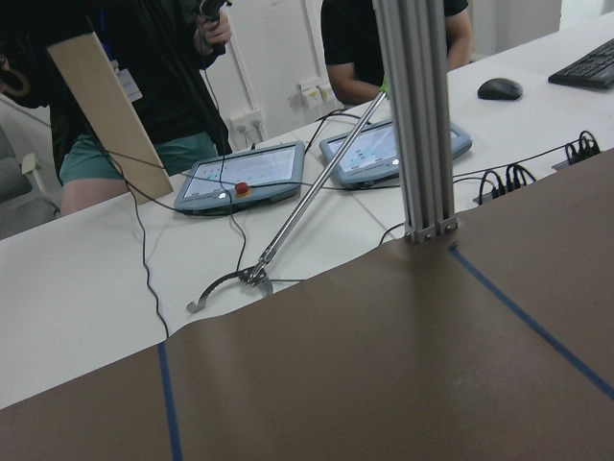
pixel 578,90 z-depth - 106.1 centimetres
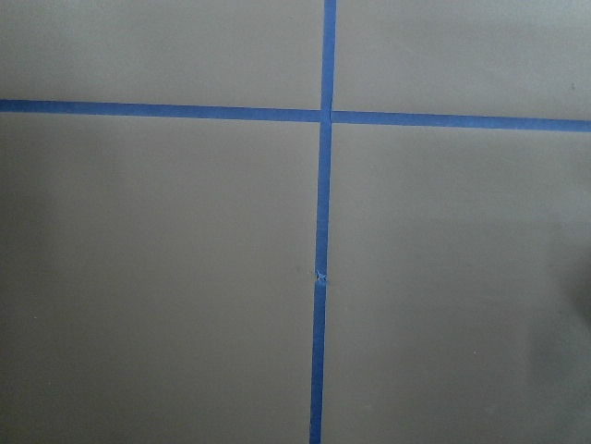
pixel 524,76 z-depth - 35.5 centimetres
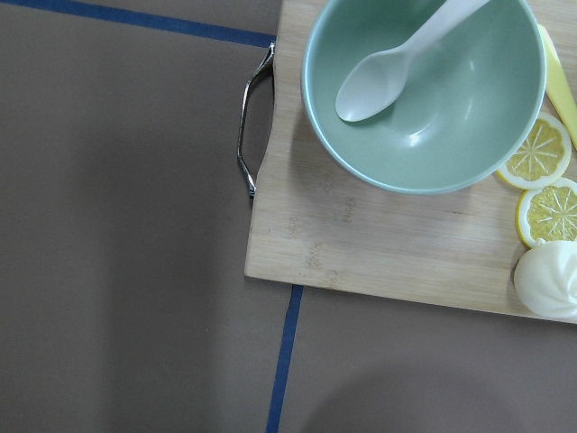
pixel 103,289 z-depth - 33.0 centimetres
